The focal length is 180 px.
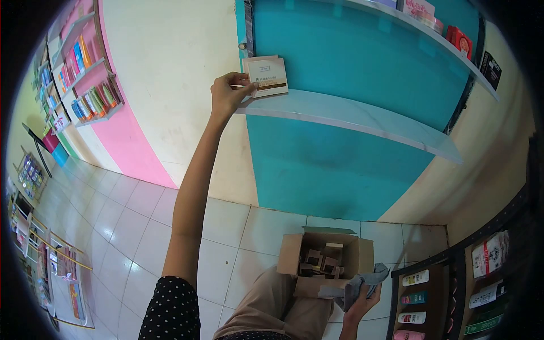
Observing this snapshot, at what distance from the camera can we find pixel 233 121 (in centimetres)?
50.4

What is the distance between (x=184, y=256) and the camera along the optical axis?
0.212 metres

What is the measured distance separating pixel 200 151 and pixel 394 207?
2.886 ft

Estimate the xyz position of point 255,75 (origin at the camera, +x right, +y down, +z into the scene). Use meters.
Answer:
(-0.036, -0.202, 0.309)

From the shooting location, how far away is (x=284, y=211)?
0.893 meters

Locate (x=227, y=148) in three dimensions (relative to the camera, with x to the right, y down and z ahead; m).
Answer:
(-0.164, -0.099, 0.600)

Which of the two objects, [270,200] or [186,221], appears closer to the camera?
[186,221]

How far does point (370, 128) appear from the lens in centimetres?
30.2

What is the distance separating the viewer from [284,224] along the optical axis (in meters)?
0.863

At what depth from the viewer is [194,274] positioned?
0.699 feet

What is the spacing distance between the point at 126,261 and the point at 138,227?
24.4 cm

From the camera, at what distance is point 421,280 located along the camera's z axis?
17.05 inches

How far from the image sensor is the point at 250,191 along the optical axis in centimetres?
80.7

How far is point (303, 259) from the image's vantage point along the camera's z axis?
2.298 feet

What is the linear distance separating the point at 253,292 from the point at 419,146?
662mm

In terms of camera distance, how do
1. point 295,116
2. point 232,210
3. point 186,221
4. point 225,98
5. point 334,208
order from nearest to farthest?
point 186,221
point 225,98
point 295,116
point 334,208
point 232,210

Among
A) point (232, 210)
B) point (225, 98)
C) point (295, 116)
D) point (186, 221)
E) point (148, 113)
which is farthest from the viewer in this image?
point (232, 210)

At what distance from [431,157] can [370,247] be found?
16.62 inches

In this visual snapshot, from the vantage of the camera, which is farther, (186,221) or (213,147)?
(213,147)

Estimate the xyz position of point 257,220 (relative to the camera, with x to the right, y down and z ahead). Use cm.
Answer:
(-8.3, 23.0, 87.1)

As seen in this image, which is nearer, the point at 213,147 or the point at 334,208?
the point at 213,147

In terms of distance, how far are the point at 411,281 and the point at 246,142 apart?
929 mm

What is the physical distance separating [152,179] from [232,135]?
820 millimetres
